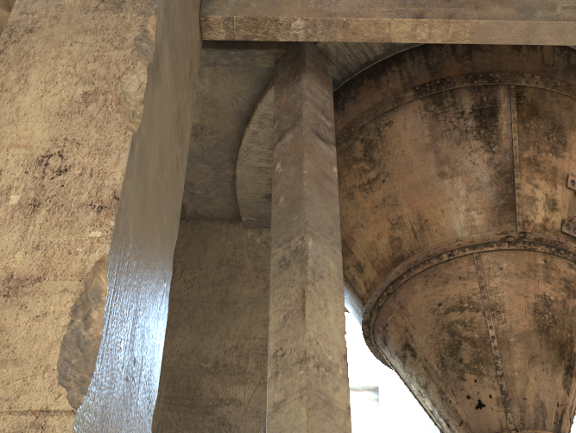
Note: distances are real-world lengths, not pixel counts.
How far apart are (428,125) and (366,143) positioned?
512 millimetres

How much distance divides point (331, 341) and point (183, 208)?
3.59 metres

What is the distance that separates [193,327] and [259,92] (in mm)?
2068

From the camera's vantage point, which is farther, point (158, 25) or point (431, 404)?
point (431, 404)

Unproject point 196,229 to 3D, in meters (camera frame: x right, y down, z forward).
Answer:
(-0.88, 0.13, 7.34)

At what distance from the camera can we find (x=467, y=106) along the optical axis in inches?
223

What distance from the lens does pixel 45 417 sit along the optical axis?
202 cm

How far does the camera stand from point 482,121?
5615mm

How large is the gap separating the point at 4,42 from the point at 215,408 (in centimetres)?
358

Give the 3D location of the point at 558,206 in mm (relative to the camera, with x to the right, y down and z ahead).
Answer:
(1960, -68, 5464)

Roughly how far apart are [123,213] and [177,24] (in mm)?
1664

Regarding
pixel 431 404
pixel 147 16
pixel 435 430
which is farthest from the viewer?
pixel 435 430

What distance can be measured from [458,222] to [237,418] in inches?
90.8

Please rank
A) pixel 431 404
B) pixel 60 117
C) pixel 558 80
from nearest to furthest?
pixel 60 117
pixel 431 404
pixel 558 80

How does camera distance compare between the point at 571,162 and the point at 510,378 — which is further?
the point at 571,162

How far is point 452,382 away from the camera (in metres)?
5.21

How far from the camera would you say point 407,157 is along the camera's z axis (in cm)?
572

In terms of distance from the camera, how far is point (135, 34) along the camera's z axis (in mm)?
3290

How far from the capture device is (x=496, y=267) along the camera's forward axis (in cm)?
527

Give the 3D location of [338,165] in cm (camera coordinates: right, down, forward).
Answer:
(41, -40, 612)

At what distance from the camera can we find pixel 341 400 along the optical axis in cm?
384

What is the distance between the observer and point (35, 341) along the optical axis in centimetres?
220

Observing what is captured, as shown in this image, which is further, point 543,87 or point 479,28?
point 543,87
